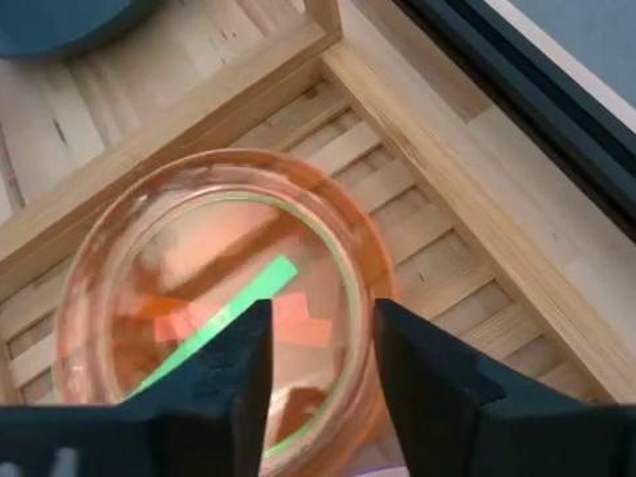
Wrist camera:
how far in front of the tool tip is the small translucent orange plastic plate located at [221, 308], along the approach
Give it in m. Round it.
0.08 m
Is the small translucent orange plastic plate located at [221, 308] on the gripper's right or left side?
left
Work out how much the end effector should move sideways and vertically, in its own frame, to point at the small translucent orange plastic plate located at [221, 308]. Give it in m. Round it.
left: 0.04 m, down: 0.05 m
